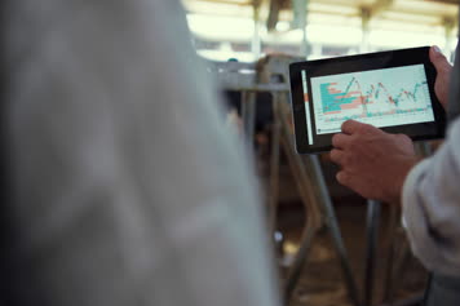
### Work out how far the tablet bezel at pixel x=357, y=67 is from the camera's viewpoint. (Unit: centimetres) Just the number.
62.5

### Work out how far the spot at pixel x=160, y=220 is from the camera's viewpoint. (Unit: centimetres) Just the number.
24.1

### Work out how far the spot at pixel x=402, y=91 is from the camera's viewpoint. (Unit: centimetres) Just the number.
60.7

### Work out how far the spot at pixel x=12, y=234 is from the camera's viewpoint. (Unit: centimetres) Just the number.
24.3

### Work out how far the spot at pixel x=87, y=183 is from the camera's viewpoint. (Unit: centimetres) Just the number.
23.5

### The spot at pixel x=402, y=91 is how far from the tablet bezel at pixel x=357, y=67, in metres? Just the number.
0.069

